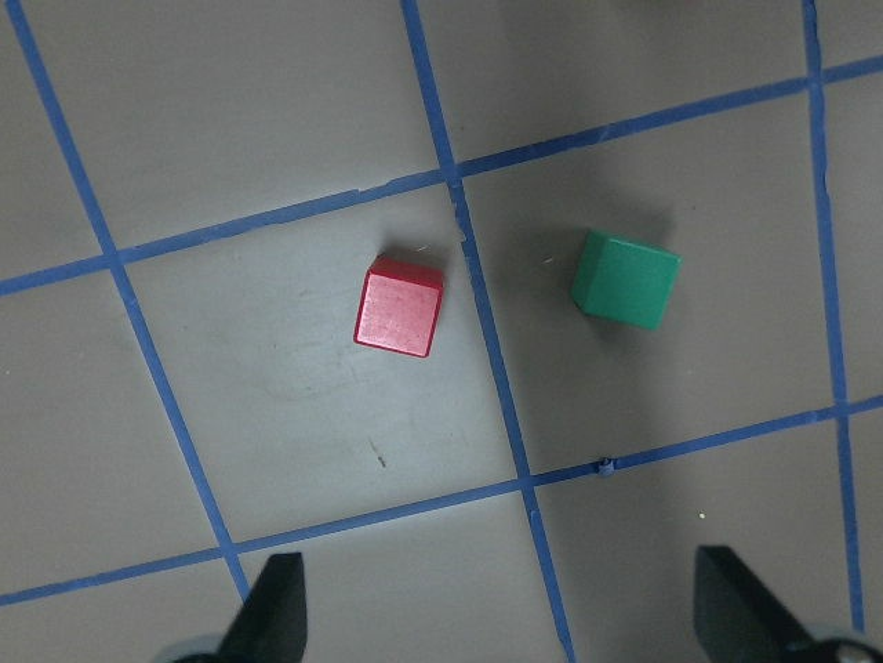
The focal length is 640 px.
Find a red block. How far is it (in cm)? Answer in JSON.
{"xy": [400, 304], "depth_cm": 39.9}
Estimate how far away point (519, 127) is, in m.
0.42
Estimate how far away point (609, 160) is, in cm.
42.4
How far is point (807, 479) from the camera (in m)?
0.49
